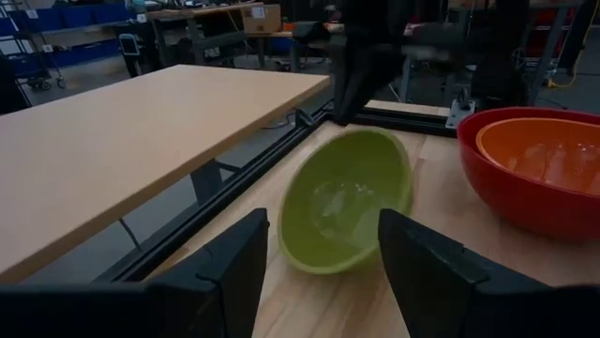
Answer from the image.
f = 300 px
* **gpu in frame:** no
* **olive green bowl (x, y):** column 342, row 201
